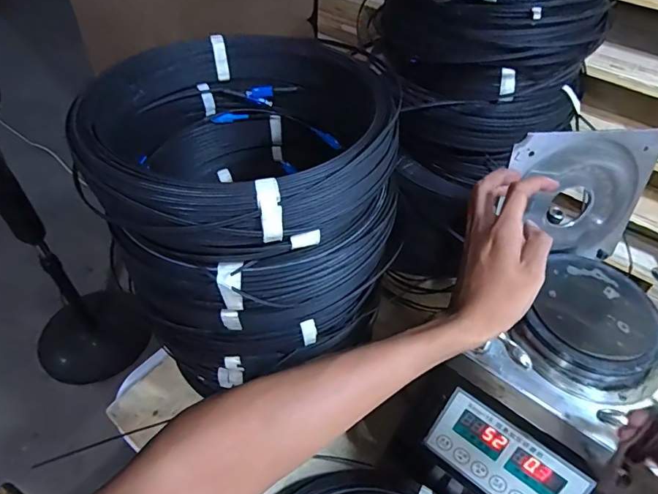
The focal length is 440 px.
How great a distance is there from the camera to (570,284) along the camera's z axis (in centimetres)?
48.3

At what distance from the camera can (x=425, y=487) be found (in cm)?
52.9

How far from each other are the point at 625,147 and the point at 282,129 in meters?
0.405

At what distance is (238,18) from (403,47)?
98.4cm

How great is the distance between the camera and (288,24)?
1.464 meters

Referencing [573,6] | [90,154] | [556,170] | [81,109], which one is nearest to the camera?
[90,154]

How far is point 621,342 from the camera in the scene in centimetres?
43.8

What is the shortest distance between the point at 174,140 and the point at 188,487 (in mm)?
393

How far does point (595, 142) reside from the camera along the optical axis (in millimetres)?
450

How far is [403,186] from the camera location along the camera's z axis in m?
0.709

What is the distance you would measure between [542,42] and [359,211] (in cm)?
36.0

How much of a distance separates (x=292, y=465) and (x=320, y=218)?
7.64 inches

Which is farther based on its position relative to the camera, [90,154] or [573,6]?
[573,6]

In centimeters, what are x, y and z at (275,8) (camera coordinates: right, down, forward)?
(-17.1, -77.1, 141.7)

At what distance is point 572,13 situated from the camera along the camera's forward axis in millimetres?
544

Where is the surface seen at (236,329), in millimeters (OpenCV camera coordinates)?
(-93, 83, 438)

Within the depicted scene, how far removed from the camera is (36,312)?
163.5 centimetres

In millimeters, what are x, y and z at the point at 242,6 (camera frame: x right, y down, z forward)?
(-277, -767, 1401)

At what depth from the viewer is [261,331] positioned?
44.3 centimetres

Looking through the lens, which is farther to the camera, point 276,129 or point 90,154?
point 276,129

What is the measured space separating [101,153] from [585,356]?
1.558ft

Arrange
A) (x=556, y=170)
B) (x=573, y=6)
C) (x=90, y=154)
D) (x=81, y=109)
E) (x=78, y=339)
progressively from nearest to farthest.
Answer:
(x=90, y=154) < (x=81, y=109) < (x=556, y=170) < (x=573, y=6) < (x=78, y=339)

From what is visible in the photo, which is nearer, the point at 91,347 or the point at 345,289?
the point at 345,289
